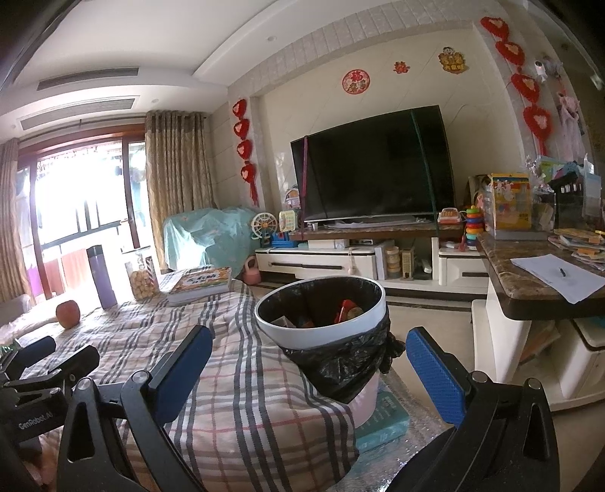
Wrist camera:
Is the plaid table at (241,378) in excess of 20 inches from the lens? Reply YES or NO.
NO
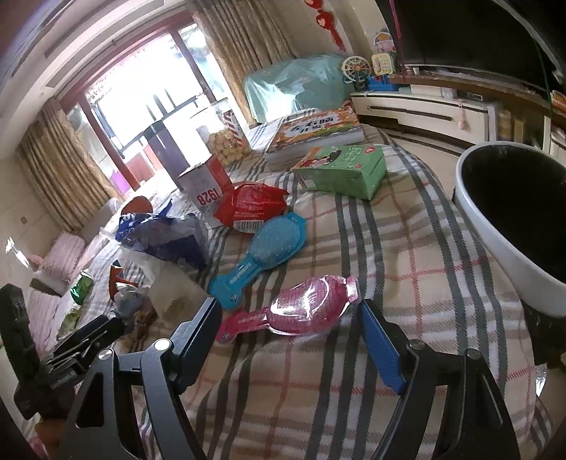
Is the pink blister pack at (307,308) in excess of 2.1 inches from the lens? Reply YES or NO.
YES
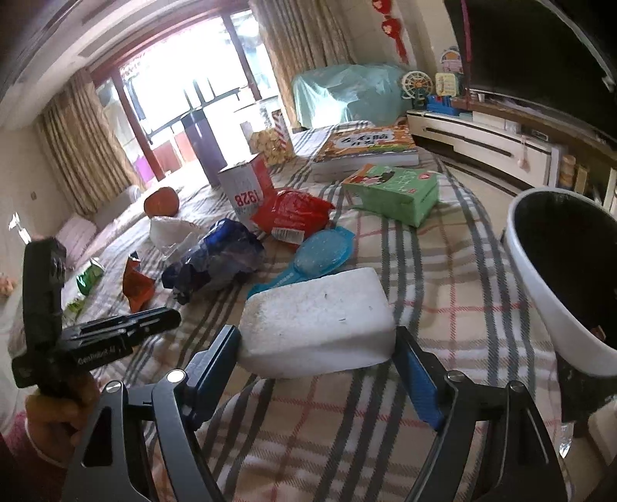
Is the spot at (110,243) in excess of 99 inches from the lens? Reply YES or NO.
NO
